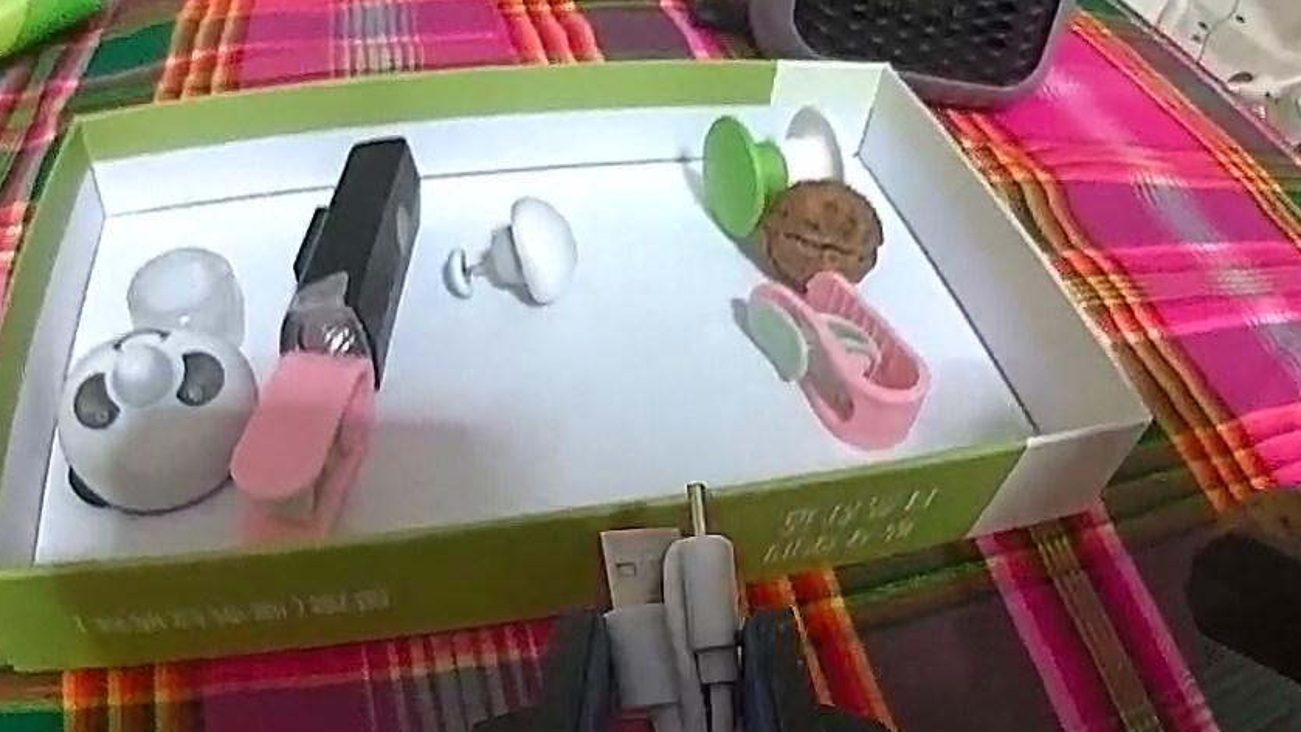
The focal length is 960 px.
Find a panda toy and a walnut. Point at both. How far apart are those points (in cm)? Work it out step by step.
Panda toy: at (154, 417), depth ≈ 17.5 cm
Walnut: at (824, 236), depth ≈ 23.5 cm
Difference across the image ≈ 15.0 cm
Depth difference = 23.5 − 17.5 = 6.0 cm
Distance = √(difference across the image² + depth difference²) = √(15.0² + 6.0²) = 16.2 cm
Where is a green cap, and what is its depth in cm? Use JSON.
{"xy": [743, 169], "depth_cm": 24.6}
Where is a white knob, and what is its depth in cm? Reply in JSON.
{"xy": [526, 255], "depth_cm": 22.1}
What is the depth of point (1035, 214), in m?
0.30
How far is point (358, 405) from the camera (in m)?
0.19
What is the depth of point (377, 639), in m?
0.17
